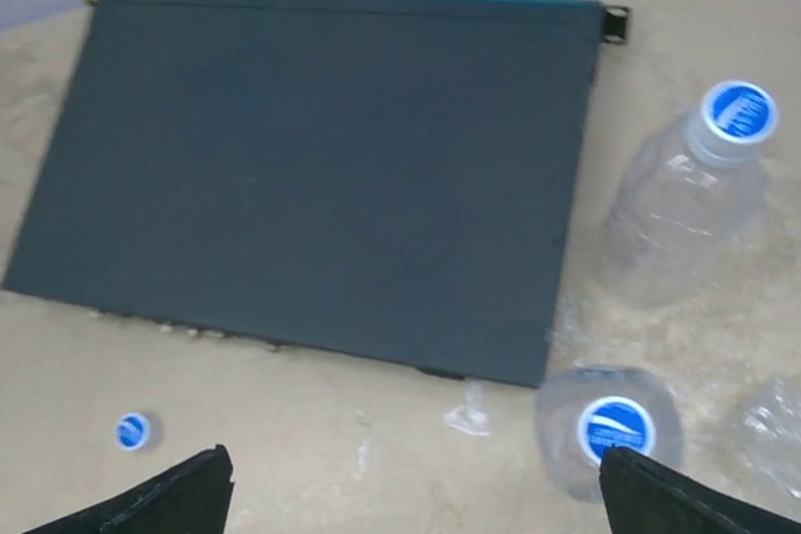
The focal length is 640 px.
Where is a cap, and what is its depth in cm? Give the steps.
Location: (733, 121)
Edge pixels: (701, 102), (760, 145)
Size in the image = √((760 − 701)² + (145 − 102)²) = 73 px
True size ≈ 2.9 cm
Depth = focal length × true size ÷ size in the image = 640 × 2.9 ÷ 73 = 25.4 cm
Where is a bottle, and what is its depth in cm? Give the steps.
Location: (689, 199)
Edge pixels: (640, 147), (736, 232)
Size in the image = √((736 − 640)² + (232 − 147)²) = 128 px
True size ≈ 6.3 cm
Depth = focal length × true size ÷ size in the image = 640 × 6.3 ÷ 128 = 31.5 cm
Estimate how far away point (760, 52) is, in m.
0.483
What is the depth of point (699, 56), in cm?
49.1
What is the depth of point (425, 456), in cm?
46.5
